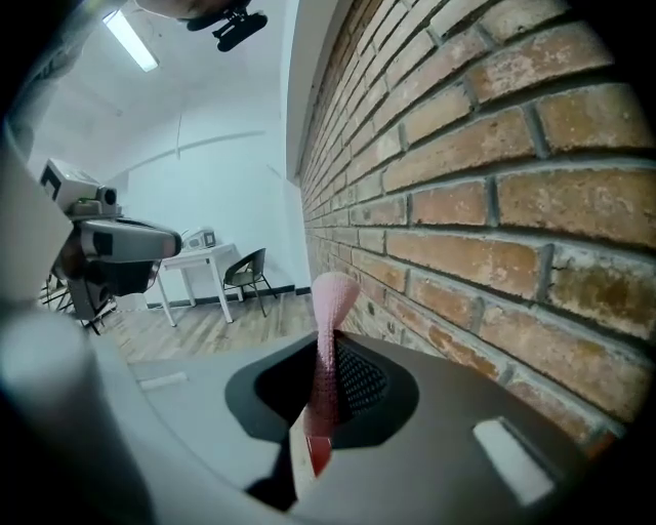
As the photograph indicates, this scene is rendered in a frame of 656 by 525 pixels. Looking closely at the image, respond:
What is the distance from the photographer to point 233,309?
165.6 cm

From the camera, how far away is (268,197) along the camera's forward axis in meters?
1.712

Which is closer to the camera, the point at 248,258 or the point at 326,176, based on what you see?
the point at 326,176

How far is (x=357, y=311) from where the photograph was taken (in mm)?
491

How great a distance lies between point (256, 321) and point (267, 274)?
25.89 inches

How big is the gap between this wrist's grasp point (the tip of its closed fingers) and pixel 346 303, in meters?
0.029

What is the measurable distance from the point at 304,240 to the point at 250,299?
1072mm

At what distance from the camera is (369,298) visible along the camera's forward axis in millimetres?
390

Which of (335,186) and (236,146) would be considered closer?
(335,186)

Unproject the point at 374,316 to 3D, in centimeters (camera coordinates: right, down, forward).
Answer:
(11.7, 15.0, 37.3)

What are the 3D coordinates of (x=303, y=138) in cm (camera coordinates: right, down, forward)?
(-16.8, -80.1, 89.1)

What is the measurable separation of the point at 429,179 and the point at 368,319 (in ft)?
1.207

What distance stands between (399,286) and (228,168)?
2.164 metres

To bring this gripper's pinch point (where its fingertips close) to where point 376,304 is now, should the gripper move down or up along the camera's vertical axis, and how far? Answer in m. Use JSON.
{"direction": "down", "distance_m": 0.059}

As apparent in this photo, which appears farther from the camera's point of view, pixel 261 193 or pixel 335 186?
pixel 261 193

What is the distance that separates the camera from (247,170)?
5.223 ft

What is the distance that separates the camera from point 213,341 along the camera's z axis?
1.076 metres

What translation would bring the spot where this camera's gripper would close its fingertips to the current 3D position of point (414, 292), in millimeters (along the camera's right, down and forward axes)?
(145, 4, 121)

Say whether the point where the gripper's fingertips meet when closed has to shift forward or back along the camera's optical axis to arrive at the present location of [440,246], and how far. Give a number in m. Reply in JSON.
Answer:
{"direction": "forward", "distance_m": 0.066}

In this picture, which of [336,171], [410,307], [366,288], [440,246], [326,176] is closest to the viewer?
[440,246]

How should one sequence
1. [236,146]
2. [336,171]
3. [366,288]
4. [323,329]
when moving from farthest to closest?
1. [236,146]
2. [336,171]
3. [366,288]
4. [323,329]

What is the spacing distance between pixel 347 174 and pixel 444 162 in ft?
1.005

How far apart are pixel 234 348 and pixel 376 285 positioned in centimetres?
128.4

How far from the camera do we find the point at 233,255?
1.757 m

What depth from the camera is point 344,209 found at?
18.82 inches

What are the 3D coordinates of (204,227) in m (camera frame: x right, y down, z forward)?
(-1.496, -0.366, 1.558)

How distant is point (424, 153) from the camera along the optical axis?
0.163 metres
